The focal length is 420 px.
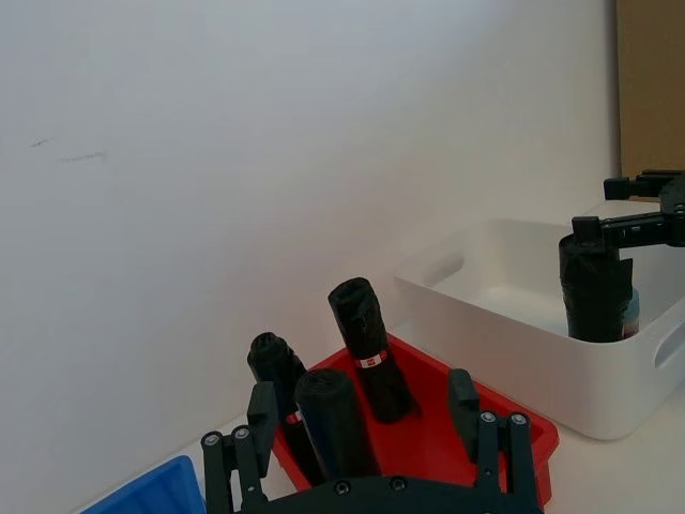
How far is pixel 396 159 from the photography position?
588 millimetres

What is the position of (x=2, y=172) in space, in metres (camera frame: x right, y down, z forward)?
(-0.314, -0.072, 0.383)

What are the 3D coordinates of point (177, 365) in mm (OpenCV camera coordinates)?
(-196, 134, 491)

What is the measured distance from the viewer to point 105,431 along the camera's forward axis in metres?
0.465

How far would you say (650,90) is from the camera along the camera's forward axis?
728mm

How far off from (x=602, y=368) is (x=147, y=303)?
44.1 centimetres

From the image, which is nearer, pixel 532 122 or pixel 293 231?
pixel 293 231

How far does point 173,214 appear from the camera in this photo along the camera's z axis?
0.462 m

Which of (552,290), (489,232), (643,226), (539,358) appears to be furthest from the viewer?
(489,232)

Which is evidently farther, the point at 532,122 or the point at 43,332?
the point at 532,122

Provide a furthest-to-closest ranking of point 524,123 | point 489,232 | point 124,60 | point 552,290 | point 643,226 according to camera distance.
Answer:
point 524,123 > point 489,232 > point 552,290 > point 124,60 > point 643,226

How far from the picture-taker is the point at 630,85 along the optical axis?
0.750 metres

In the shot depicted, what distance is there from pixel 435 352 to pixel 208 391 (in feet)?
0.936

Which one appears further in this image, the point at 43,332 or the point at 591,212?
the point at 591,212

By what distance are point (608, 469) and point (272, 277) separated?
1.276 ft

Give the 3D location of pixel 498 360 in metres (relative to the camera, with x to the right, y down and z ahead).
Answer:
(0.154, 0.109, 0.421)

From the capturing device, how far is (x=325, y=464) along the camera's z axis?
29.0cm

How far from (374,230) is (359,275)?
6.6 centimetres

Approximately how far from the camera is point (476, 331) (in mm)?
428

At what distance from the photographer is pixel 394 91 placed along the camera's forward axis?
569mm

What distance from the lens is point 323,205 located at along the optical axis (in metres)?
0.548

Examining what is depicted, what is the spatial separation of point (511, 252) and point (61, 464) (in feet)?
1.993

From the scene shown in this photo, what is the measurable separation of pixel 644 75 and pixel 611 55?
0.263ft
